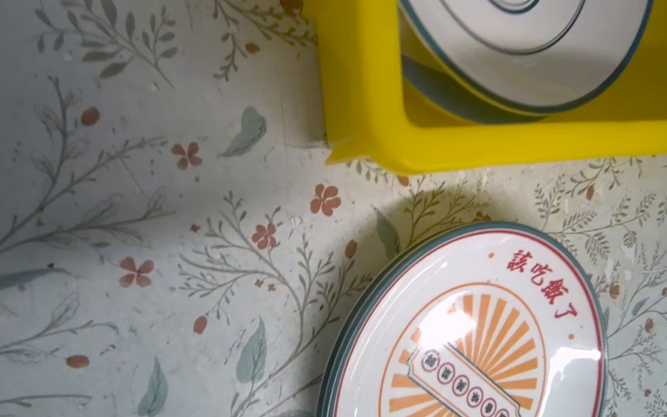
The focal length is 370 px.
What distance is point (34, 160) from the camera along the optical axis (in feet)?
0.56

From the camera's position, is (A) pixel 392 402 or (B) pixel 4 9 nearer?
(B) pixel 4 9

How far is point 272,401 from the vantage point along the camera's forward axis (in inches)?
7.71

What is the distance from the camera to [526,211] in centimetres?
24.2

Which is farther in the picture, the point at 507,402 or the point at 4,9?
the point at 507,402

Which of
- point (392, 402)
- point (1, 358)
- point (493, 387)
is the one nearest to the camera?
point (1, 358)

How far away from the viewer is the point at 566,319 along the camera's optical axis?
228mm

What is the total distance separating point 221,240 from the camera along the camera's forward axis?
0.619ft

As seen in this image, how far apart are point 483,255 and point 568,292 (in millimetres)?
73

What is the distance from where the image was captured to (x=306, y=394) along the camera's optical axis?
0.20m

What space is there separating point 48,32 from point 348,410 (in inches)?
7.92

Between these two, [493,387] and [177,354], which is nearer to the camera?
[177,354]

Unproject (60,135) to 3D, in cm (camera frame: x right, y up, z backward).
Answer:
(-11.1, 2.7, -17.2)

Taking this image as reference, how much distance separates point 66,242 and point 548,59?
0.863ft

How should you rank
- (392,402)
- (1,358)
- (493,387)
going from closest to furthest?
(1,358)
(392,402)
(493,387)

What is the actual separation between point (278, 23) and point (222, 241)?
10.4 centimetres

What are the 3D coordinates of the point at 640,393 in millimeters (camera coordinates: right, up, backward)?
(266, -150, -280)

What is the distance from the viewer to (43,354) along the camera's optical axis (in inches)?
6.70

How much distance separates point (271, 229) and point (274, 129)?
47 millimetres

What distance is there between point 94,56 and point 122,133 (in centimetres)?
3.0

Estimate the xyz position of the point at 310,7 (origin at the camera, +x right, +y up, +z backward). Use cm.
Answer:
(-1.0, 9.4, -19.8)

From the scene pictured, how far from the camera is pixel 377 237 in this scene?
0.21 meters

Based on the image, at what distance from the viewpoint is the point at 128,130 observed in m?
0.18
